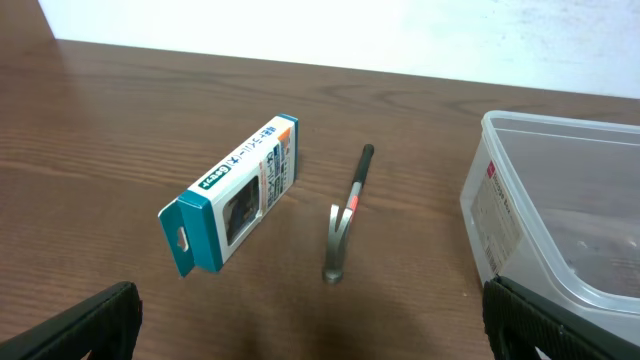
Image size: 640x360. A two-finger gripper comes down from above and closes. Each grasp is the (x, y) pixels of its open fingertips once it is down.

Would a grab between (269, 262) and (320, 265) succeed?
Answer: No

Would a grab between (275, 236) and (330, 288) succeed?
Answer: No

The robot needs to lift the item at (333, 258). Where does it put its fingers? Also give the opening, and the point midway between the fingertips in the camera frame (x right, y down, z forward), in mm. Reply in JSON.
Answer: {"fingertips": [[313, 241], [360, 246]], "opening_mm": 37, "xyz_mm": [11, 50, 255]}

